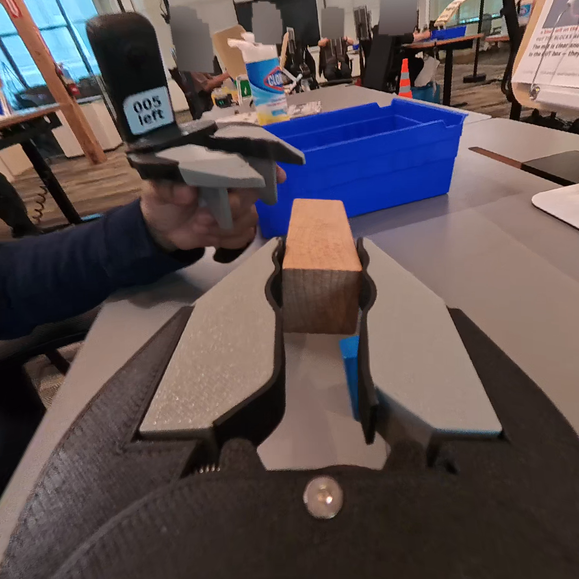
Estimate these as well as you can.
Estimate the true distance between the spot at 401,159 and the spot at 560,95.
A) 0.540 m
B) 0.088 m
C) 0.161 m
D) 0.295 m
C
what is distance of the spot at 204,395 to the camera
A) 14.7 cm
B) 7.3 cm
B
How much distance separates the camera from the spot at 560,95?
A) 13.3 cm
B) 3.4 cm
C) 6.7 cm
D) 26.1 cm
D
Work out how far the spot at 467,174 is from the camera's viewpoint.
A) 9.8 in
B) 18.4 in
B
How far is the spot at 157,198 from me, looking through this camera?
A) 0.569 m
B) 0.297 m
B
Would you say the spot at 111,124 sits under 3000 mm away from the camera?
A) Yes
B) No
B
